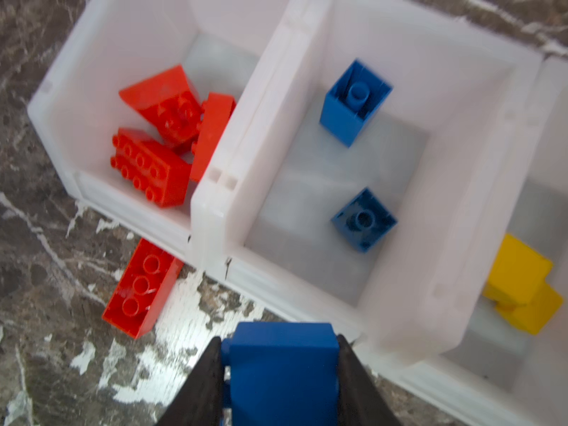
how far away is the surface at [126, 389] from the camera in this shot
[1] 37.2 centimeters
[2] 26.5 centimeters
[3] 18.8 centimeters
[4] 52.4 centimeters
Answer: [3] 18.8 centimeters
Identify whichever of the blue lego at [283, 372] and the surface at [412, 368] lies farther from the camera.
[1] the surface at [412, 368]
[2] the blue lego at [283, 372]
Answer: [1] the surface at [412, 368]
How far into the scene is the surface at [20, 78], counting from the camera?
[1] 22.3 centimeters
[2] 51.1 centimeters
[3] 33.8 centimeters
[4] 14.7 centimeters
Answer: [1] 22.3 centimeters
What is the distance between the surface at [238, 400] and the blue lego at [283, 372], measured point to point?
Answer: 1.8 centimeters
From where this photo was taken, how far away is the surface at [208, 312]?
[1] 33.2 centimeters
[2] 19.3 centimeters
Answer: [2] 19.3 centimeters
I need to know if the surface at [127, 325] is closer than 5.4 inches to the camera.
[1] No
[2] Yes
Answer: [1] No
